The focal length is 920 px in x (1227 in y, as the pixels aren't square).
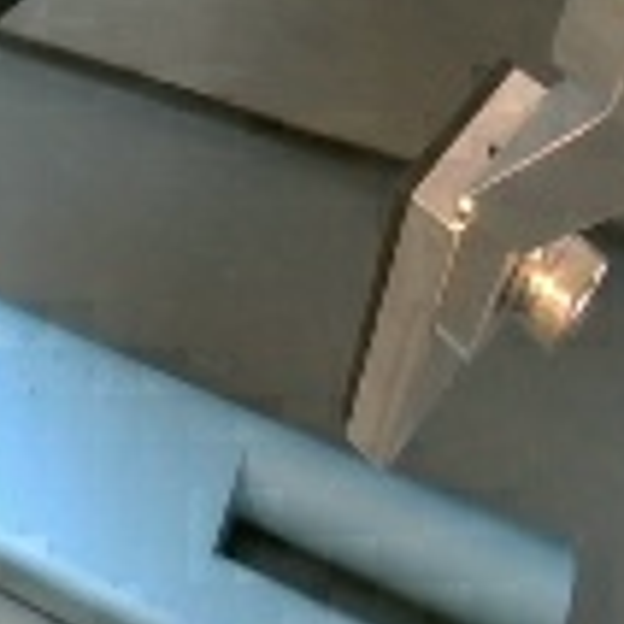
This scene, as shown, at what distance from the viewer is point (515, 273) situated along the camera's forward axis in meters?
0.116

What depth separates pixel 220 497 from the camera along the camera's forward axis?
0.211m

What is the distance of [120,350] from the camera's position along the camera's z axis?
0.251 meters

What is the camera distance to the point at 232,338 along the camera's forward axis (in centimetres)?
25.7

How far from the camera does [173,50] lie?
0.290 metres

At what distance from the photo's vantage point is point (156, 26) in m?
0.289

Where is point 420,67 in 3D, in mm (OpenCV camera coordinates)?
(31, -54, 283)

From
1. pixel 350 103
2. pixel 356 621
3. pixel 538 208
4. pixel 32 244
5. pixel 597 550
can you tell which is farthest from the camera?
pixel 350 103

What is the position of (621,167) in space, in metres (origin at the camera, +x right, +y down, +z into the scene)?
(0.031, -0.011, 0.102)

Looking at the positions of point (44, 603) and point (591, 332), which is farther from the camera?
point (591, 332)

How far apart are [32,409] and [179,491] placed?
4.0cm

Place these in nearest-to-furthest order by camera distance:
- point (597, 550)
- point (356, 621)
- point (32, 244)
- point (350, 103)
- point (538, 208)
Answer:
point (538, 208), point (356, 621), point (597, 550), point (32, 244), point (350, 103)

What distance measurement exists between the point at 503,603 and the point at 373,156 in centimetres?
12.0

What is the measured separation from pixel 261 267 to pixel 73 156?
0.218ft

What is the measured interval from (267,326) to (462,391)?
0.053 metres

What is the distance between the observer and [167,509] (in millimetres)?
208

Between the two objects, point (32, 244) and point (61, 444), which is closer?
point (61, 444)

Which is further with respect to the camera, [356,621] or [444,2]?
[444,2]

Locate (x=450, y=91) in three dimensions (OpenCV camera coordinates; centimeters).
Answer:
(3.9, -4.8, 28.2)

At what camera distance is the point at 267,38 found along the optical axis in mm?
286

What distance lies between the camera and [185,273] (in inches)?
10.45

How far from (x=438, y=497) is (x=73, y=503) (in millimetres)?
84
